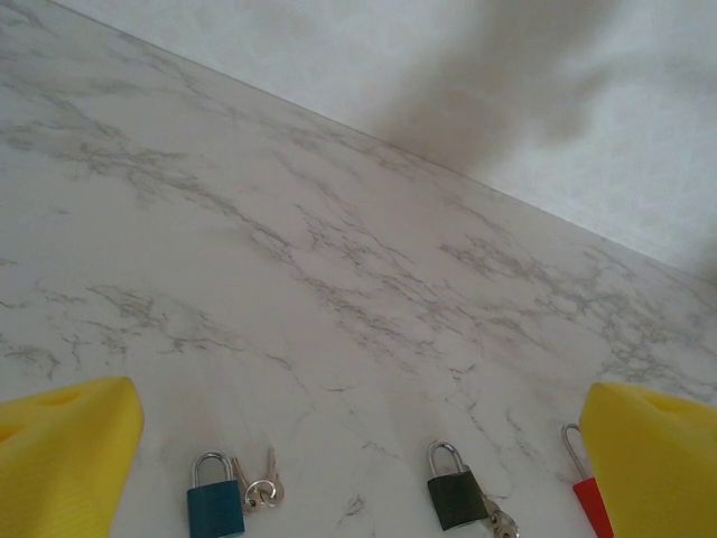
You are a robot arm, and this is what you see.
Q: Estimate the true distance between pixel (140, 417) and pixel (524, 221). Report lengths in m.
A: Around 0.558 m
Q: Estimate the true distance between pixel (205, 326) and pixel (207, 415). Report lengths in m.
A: Around 0.060 m
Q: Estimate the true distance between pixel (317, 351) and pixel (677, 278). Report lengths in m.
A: Around 0.640 m
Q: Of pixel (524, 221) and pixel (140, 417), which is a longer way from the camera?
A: Pixel (524, 221)
